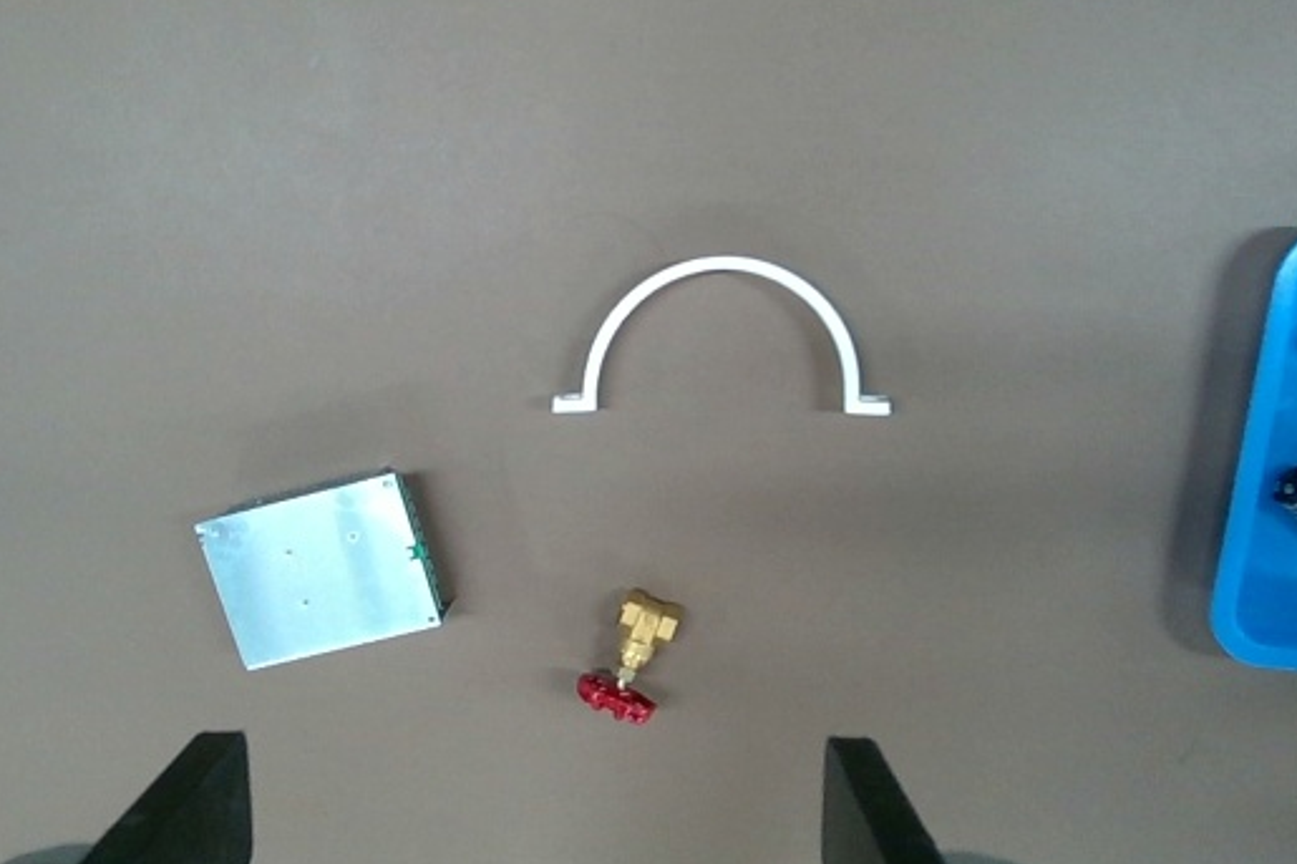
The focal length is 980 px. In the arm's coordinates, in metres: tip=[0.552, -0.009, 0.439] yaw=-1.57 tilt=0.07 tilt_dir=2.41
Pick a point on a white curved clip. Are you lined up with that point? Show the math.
White curved clip: pixel (570, 404)
Where the gripper would land: (615, 421)
Offset right in the picture ~ -0.025 m
Offset up in the picture ~ 0.014 m
Picture right, in the arm's axes = (cos(yaw), sin(yaw)) = (cos(-1.57), sin(-1.57)) = (0.001, -1.000)
Picture up, in the arm's axes = (-sin(yaw), cos(yaw)) = (1.000, 0.001)
Move = offset right * picture right + offset up * picture up = -0.025 * (0.001, -1.000) + 0.014 * (1.000, 0.001) = (0.014, 0.025) m
Goal = tip + move = (0.552, -0.009) + (0.014, 0.025) = (0.566, 0.016) m
Distance to move = sqrt(0.014**2 + 0.025**2) = 0.029 m
Lined up (within 0.02 m)? 0.029 >= 0.02, so no
